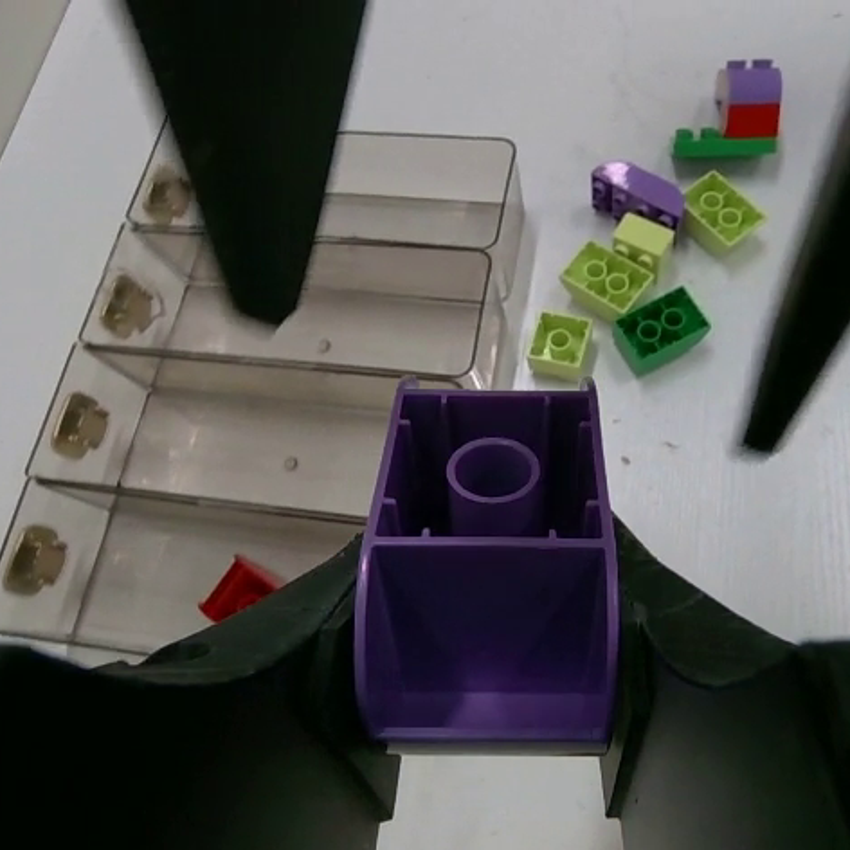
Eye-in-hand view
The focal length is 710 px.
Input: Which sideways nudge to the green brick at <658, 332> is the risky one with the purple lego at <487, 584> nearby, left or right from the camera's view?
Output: left
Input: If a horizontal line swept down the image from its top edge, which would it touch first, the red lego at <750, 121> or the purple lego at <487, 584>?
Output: the red lego
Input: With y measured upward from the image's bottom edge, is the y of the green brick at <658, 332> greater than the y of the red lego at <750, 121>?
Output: no
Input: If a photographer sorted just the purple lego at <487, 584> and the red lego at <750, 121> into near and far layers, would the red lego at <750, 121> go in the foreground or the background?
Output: the background
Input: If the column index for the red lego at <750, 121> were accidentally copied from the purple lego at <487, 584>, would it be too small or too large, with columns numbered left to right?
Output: too small
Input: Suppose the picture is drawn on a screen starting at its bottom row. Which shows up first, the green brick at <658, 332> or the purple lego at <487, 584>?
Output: the purple lego
